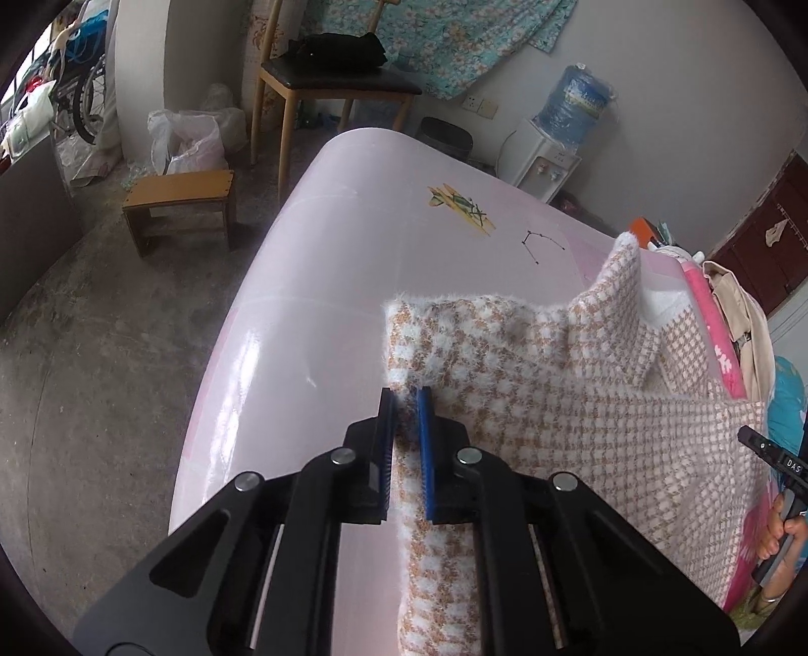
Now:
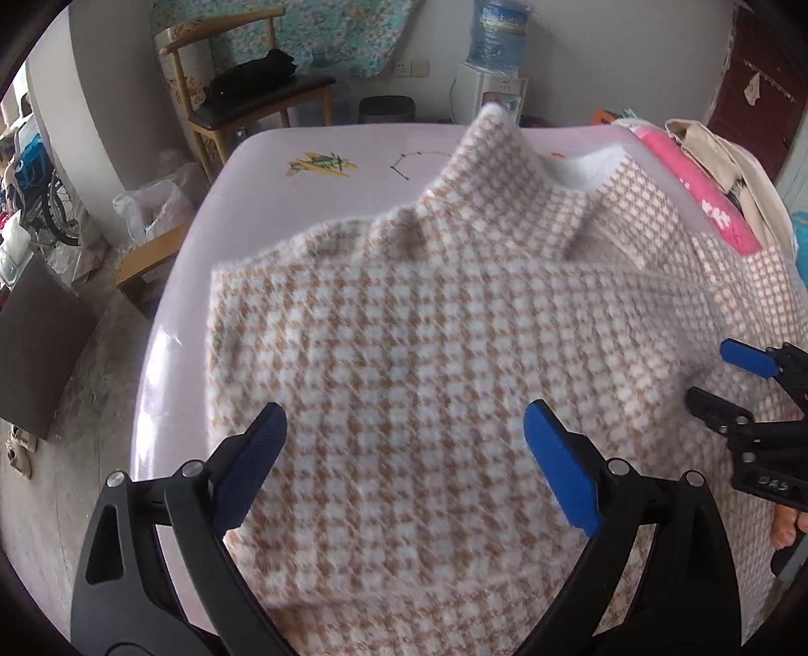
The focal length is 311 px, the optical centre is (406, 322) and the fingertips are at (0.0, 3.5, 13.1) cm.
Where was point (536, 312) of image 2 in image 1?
[627, 431]
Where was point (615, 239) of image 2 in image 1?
[665, 374]
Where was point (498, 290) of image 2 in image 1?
[612, 411]
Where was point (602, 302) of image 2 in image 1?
[659, 426]
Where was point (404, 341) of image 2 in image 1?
[561, 446]
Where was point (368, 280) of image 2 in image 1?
[550, 387]
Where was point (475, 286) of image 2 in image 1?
[602, 405]
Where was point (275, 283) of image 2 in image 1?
[487, 363]
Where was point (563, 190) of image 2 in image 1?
[645, 324]
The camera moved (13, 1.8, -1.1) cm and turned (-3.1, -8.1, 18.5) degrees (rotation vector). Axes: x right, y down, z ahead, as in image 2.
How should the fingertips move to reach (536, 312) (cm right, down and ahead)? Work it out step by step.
Same point in image 1: (627, 431)
Lens distortion: too large to triangulate
Depth by eye ≈ 15.8 cm
Right of the camera ≈ 7.0 cm
Down from the camera ≈ -0.6 cm
Offset = (right, down, depth) - fingertips = (7.0, -0.6, 15.8) - (0.0, 3.5, 13.1) = (7.0, -4.1, 2.7) cm
If I closed now, would that point be between the fingertips? no
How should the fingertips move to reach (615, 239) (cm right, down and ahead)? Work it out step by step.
Same point in image 1: (665, 374)
Lens distortion: too large to triangulate
Depth by eye ≈ 21.0 cm
Right of the camera ≈ 17.4 cm
Down from the camera ≈ -6.9 cm
Offset = (right, down, depth) - fingertips = (17.4, -6.9, 21.0) - (0.0, 3.5, 13.1) = (17.4, -10.4, 7.9) cm
If I closed now, would that point be between the fingertips? no
